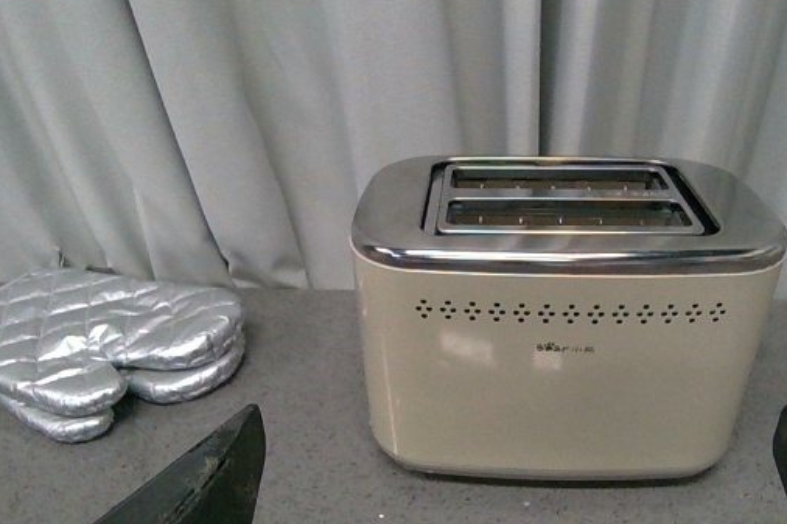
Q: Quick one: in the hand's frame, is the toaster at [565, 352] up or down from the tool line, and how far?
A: down: 13.9 cm
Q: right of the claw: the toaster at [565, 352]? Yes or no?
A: yes
